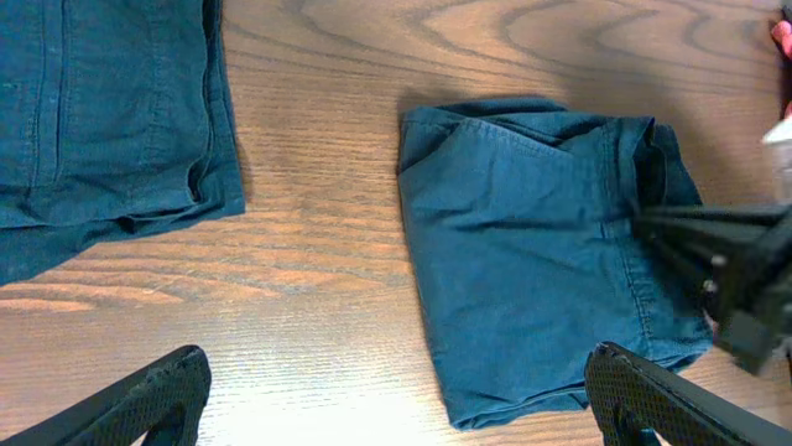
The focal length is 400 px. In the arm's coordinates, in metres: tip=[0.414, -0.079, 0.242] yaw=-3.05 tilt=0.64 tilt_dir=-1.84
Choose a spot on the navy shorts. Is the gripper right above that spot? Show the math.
Navy shorts: at (532, 248)
Going straight down, the gripper lands at: (322, 303)
Gap right in the image ≈ 0.163 m
Gap up in the image ≈ 0.046 m
Image right, in the arm's axes = (cos(yaw), sin(yaw)) = (cos(-3.05), sin(-3.05)) = (-0.996, -0.091)
Image up, in the arm's axes = (-sin(yaw), cos(yaw)) = (0.091, -0.996)
Move = gap right × image right + gap up × image up = 0.163 × (-0.996, -0.091) + 0.046 × (0.091, -0.996) = (-0.158, -0.061) m
Target = tip + move = (0.414, -0.079) + (-0.158, -0.061) = (0.256, -0.140) m
Length of the move = √((-0.158)² + (-0.061)²) = 0.169 m
Lined up (within 0.02 m)? 0.169 ≥ 0.02, so no
